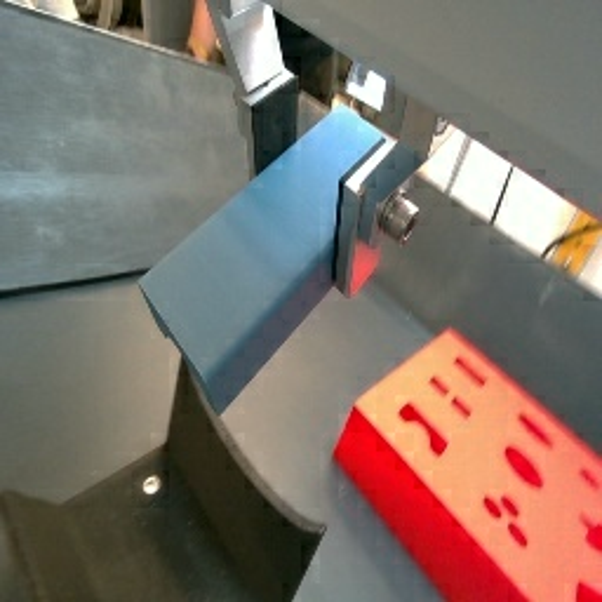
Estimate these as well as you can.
Estimate how far from the lens the surface at column 76, row 480 is. 231 millimetres
Which lies at the greater depth: the surface at column 537, row 368 or the surface at column 231, row 57? the surface at column 537, row 368
Which object has the greater depth, the surface at column 99, row 165 or the surface at column 346, row 271? the surface at column 99, row 165
Let me check the distance from the surface at column 231, row 57 to the surface at column 537, row 368. 515 millimetres
Which is farther out, the surface at column 363, row 544 or the surface at column 419, row 266? the surface at column 419, row 266
